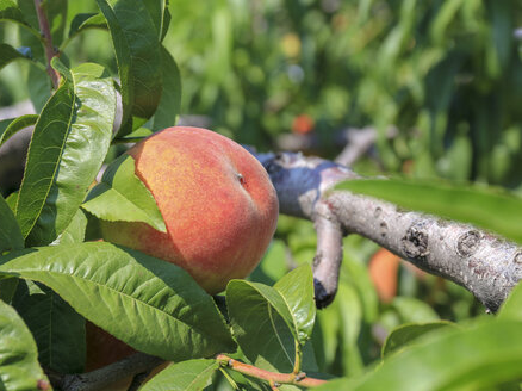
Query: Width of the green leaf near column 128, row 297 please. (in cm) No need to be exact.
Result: About 3 cm across.
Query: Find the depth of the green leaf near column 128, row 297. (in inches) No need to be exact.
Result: Roughly 14 in from the viewpoint.
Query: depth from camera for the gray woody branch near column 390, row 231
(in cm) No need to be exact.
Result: Somewhere near 48 cm.
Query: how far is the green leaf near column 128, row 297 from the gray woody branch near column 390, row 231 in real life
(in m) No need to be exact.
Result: Estimated: 0.18 m.
